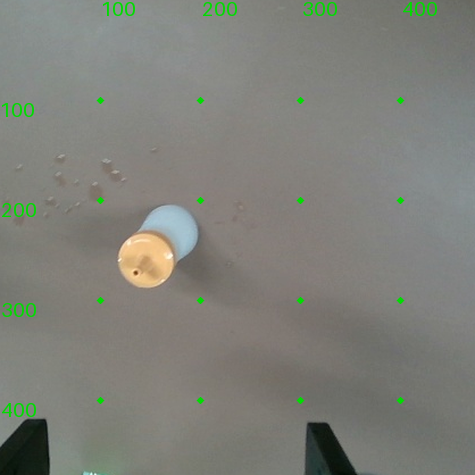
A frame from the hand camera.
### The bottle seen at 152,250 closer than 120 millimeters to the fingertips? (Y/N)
N

